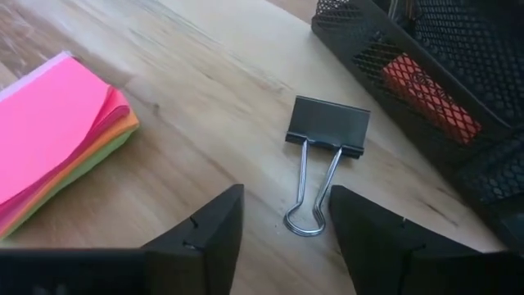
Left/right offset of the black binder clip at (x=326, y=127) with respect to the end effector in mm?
right by 17
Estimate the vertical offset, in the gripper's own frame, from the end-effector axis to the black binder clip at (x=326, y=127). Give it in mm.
up by 24
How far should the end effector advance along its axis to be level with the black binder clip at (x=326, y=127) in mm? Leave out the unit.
17
